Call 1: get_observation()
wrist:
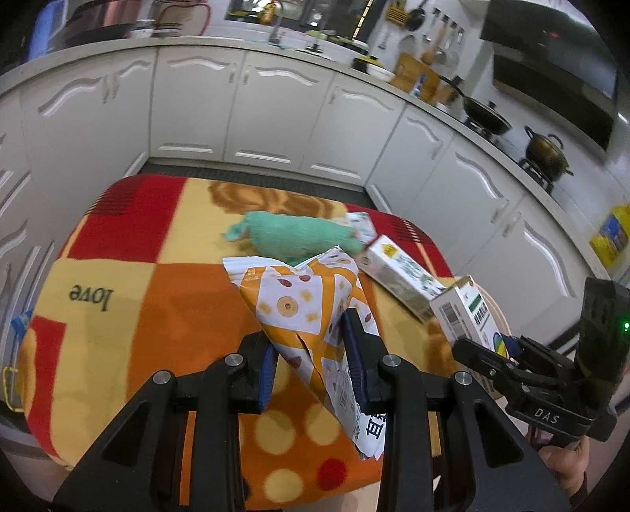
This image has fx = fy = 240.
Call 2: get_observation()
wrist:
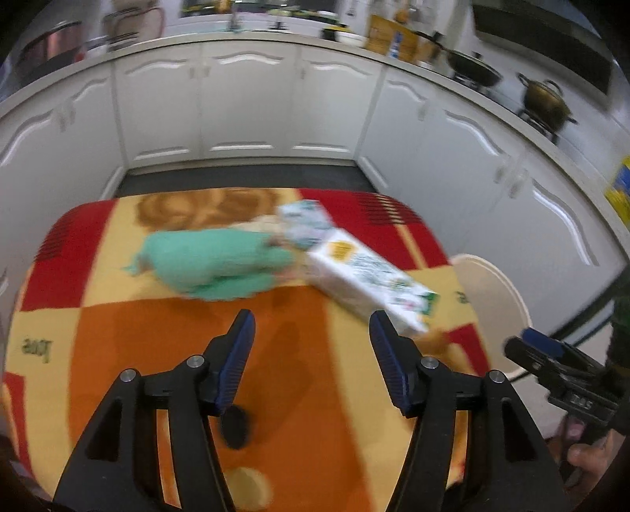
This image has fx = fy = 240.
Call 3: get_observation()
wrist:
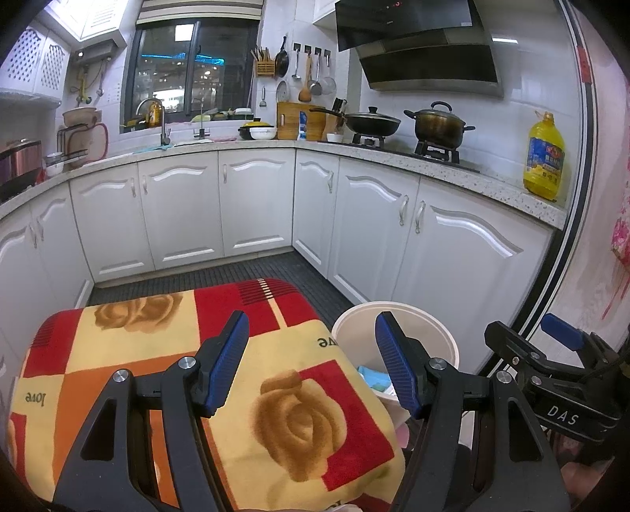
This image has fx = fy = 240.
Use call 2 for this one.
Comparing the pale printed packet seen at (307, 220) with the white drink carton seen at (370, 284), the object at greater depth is the pale printed packet.
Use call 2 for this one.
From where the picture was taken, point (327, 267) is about 20 cm away.
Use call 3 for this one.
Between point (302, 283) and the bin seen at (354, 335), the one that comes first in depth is the bin seen at (354, 335).
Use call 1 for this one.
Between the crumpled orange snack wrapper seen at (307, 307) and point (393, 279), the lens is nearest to the crumpled orange snack wrapper seen at (307, 307).
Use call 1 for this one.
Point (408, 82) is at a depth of 114 cm.
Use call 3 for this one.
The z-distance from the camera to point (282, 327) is 36 cm.
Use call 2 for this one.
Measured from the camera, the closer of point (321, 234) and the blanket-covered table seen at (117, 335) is the blanket-covered table seen at (117, 335).
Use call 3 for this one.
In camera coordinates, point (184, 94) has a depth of 138 cm.
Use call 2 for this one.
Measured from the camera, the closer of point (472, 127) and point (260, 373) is point (260, 373).
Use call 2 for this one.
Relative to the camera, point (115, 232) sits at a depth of 22 cm.
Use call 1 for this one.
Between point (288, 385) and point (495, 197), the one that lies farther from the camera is point (495, 197).
